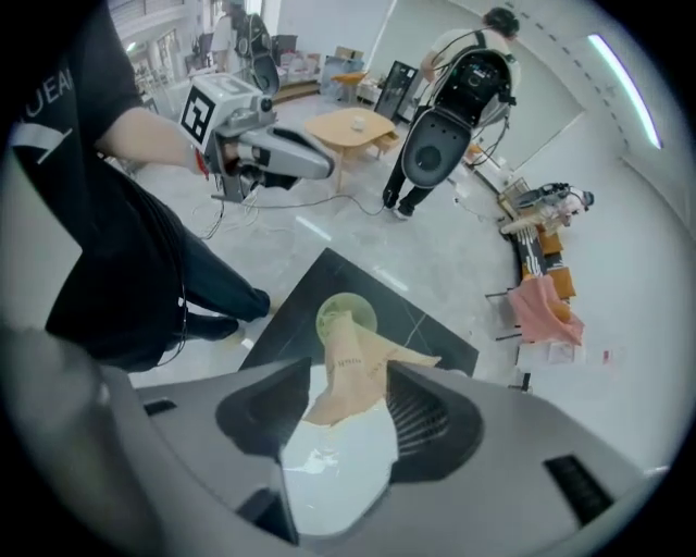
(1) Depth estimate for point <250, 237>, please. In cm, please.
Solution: 106.8 cm
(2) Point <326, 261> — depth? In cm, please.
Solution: 33.8 cm
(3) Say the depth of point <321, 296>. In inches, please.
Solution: 12.3 in
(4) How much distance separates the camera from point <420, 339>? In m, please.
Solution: 0.333 m
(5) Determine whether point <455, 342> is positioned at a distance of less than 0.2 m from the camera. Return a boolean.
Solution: false
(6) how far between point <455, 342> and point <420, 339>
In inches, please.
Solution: 4.3 in
